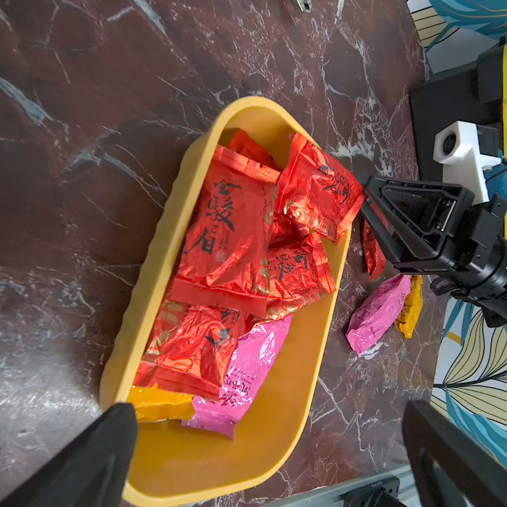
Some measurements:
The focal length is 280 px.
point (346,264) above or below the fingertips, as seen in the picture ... above
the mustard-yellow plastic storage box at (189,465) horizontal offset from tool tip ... 2.1 in to the left
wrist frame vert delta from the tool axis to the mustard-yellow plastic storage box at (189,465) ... 4.6 in down
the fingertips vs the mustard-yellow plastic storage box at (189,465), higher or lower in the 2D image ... higher
